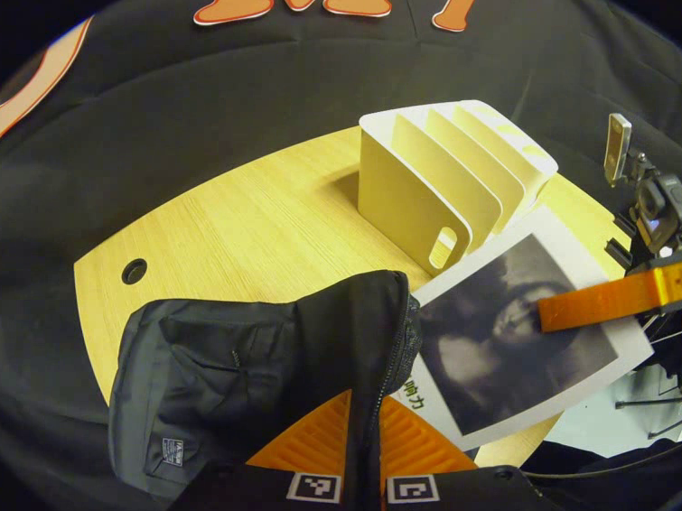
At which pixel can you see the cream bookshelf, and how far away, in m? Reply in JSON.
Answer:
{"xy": [454, 179], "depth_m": 0.384}

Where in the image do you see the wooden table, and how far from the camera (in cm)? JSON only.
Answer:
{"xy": [256, 224], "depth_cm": 48.7}

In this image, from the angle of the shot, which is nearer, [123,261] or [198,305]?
[198,305]

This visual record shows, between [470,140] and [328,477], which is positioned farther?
[470,140]

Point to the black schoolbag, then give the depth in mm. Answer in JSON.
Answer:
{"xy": [219, 377], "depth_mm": 276}

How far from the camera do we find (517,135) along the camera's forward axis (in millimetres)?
472

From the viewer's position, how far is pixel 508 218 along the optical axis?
41.9cm

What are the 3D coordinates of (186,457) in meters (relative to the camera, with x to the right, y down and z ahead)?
(-0.173, 0.237, 0.203)

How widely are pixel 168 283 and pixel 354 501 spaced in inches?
18.23

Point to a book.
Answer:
(517, 349)

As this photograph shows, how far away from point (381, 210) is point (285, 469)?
16.26 inches

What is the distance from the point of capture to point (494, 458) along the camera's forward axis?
0.793 feet

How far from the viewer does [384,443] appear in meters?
0.084

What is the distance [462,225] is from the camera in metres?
0.308

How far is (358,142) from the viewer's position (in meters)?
0.653

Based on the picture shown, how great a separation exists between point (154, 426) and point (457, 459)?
0.326 m

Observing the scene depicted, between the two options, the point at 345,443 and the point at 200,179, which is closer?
the point at 345,443

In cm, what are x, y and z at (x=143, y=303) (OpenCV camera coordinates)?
(-32.7, 7.9, 38.9)

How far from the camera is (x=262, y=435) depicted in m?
0.242

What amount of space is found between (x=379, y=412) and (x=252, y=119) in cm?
57.7

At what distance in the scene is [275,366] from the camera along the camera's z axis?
0.283 meters
